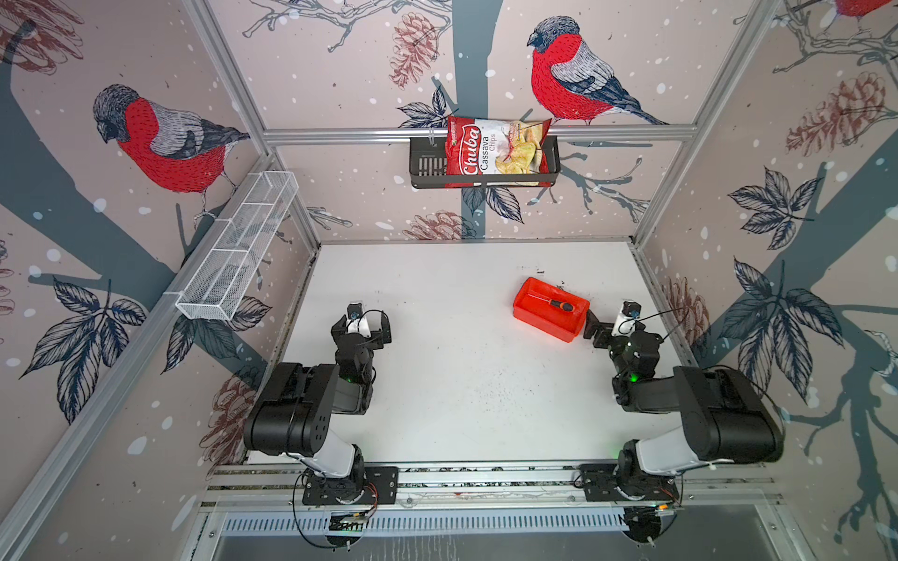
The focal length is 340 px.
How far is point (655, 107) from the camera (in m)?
0.91
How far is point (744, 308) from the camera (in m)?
0.81
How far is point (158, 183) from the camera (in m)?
0.65
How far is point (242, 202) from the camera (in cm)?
82.6
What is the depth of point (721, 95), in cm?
85.2
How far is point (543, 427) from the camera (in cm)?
83.7
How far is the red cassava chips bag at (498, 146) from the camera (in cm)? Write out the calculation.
Edges: (498, 119), (498, 174)
Real size ≈ 13.4 cm
Apparent size = 174 − 119 = 55 px
Distance = focal length × real size ÷ apparent size = 340 × 13.4 ÷ 55 = 82.8 cm
